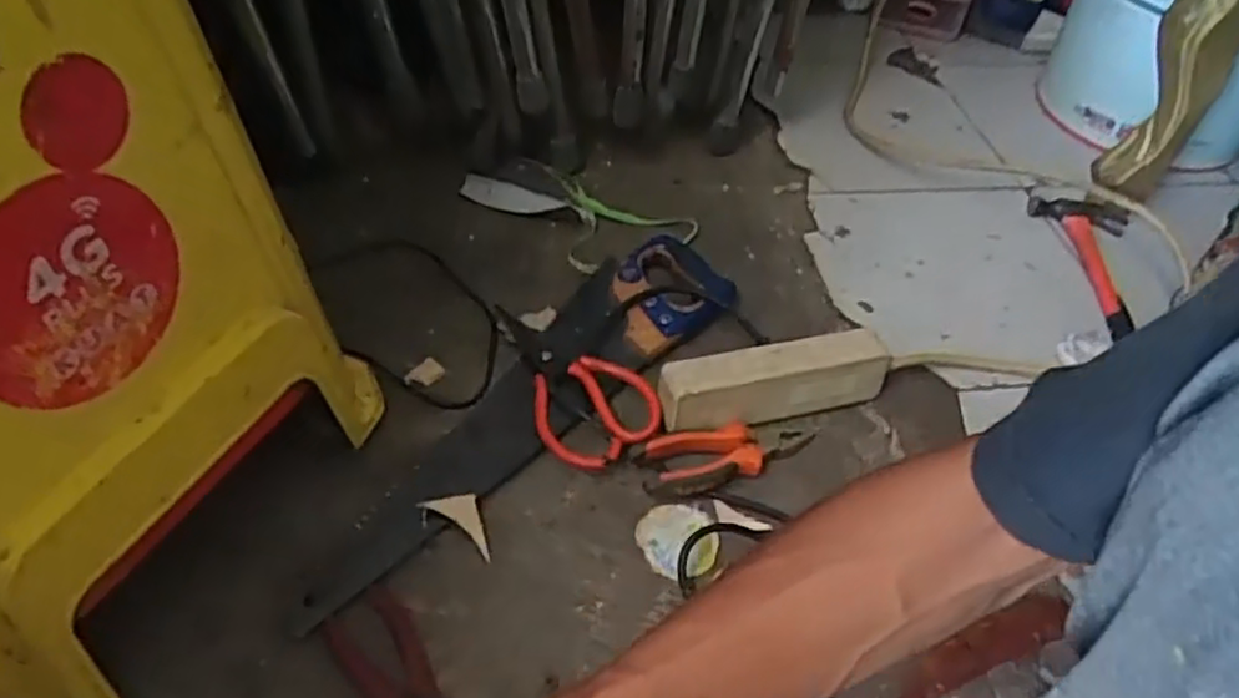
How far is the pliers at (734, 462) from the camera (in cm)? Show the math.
Opposite edges: (642, 466), (816, 432)
Actual span across the view ≈ 14.5 cm
Span in pixels = √((816 - 642)² + (466 - 432)²) = 177 px
Focal length ≈ 850 px
Depth = focal length × actual span / span in pixels = 850 × 14.5 / 177 = 69.6 cm
